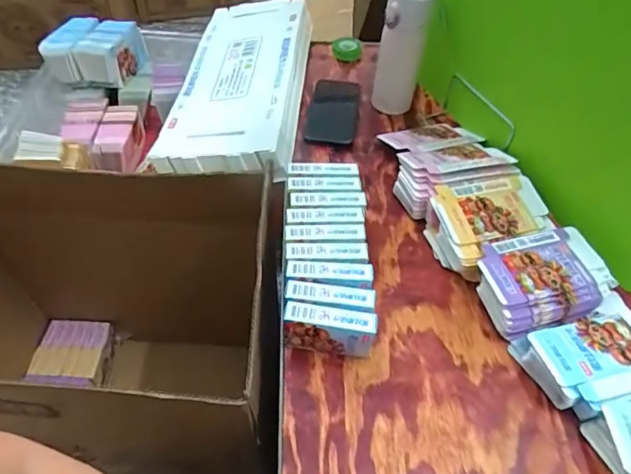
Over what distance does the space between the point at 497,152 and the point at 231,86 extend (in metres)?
0.43

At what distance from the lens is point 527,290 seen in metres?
0.52

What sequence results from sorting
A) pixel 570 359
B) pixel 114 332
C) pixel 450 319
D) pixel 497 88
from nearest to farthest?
pixel 570 359 < pixel 450 319 < pixel 497 88 < pixel 114 332

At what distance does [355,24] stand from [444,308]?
673 millimetres

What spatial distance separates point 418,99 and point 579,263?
384mm

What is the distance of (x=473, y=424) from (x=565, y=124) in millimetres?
617

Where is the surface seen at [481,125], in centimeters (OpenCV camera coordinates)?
(27.2, -18.3, 77.2)

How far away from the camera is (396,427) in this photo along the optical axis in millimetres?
471

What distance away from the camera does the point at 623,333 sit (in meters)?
0.52

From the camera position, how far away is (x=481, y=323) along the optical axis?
546 mm

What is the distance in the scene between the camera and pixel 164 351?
114.9 centimetres

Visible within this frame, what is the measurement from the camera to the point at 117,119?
855 mm

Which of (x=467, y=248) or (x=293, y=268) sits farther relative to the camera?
(x=467, y=248)

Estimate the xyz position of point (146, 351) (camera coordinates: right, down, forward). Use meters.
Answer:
(-0.414, 0.279, 1.151)

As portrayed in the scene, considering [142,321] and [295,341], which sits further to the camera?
[142,321]

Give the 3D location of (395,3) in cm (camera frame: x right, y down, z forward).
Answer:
(11.2, -32.6, 65.8)

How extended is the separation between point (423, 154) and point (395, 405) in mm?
356

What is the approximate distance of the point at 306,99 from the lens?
31.10 inches

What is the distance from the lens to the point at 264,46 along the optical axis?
819 millimetres

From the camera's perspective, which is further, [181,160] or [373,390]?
[181,160]

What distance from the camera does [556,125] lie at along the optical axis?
854 millimetres

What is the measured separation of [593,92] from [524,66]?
0.415 ft

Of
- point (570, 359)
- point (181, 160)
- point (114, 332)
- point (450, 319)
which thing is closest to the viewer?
point (570, 359)
